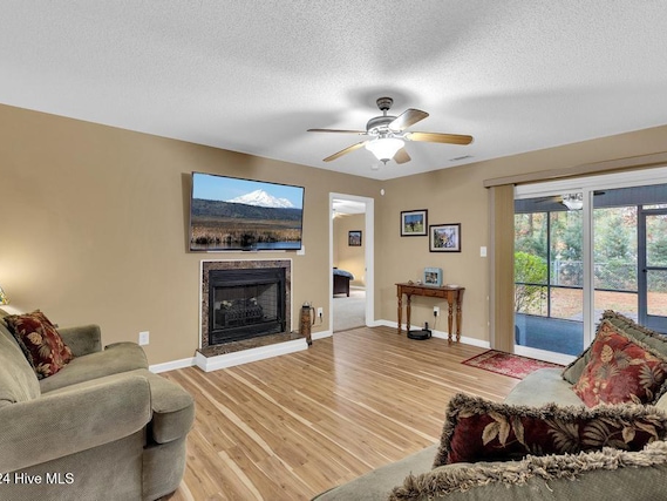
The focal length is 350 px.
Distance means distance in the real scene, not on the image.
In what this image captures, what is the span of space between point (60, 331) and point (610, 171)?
16.9 ft

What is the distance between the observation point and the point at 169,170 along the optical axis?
373 cm

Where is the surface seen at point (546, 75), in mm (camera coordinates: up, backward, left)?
(1170, -2329, -1431)

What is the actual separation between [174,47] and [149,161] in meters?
1.83

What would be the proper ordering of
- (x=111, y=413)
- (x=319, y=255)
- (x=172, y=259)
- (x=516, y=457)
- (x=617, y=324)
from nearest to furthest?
(x=516, y=457) → (x=111, y=413) → (x=617, y=324) → (x=172, y=259) → (x=319, y=255)

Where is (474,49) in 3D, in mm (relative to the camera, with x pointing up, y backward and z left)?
(1166, -2030, -819)

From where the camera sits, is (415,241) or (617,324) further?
(415,241)

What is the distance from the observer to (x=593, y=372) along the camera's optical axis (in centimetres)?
185

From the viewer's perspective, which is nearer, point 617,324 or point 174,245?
point 617,324

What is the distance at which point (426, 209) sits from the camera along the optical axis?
5.26 metres

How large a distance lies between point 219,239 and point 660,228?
447 cm

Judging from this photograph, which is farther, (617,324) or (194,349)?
(194,349)

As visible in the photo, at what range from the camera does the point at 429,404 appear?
2.88m

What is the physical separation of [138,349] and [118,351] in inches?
5.6

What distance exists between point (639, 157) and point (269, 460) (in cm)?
410

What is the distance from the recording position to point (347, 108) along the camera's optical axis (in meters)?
2.86

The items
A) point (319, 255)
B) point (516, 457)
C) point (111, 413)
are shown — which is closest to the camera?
point (516, 457)

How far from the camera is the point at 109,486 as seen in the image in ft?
5.37

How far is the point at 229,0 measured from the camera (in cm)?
169

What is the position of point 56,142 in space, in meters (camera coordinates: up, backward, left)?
(0.95, -3.13, 2.43)

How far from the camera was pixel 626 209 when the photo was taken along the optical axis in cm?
350

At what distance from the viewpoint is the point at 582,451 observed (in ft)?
2.61

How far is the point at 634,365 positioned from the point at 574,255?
2.58m
